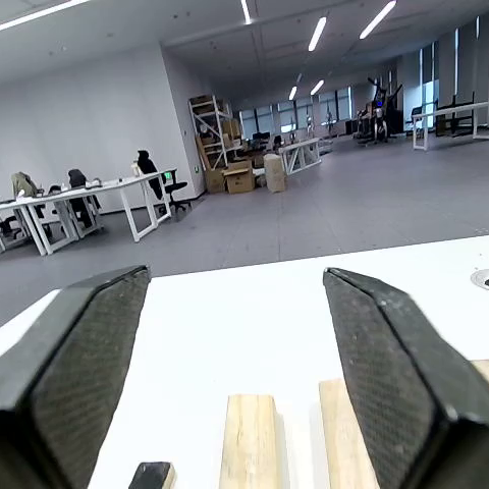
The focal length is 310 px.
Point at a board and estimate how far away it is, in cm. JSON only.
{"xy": [249, 460], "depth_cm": 19.6}
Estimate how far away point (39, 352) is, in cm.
5.5
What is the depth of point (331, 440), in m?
0.19
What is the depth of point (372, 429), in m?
0.07
